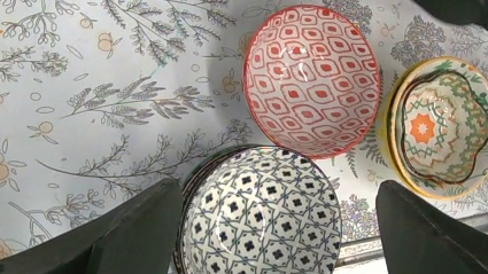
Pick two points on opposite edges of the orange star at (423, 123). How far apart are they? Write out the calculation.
True size ≈ 2.7 cm
Endpoints: (423, 114), (423, 142)
Size in the image = 142 − 114 = 28 px
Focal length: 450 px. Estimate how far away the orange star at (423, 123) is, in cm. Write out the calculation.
Depth = focal length × true size / size in the image = 450 × 2.7 / 28 = 43.4 cm
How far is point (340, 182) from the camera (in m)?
0.407
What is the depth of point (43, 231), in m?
0.308
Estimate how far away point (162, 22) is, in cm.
34.8
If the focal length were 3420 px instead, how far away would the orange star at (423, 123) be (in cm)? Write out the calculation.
Depth = focal length × true size / size in the image = 3420 × 2.7 / 28 = 329.8 cm
